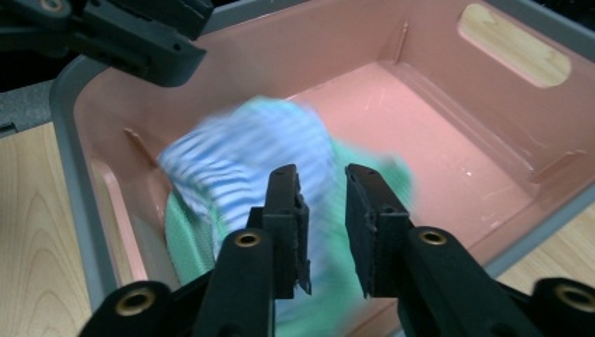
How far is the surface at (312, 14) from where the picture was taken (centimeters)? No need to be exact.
Its depth is about 22 cm.
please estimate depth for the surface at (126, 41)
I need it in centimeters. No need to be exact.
Looks like 11 cm.
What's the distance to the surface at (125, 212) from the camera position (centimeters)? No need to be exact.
I'd say 15 cm.
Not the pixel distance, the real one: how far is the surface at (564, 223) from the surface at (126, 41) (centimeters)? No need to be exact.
17 cm or so.
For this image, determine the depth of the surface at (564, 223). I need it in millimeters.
Approximately 108 mm.
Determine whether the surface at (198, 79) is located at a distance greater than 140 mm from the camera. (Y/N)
Y
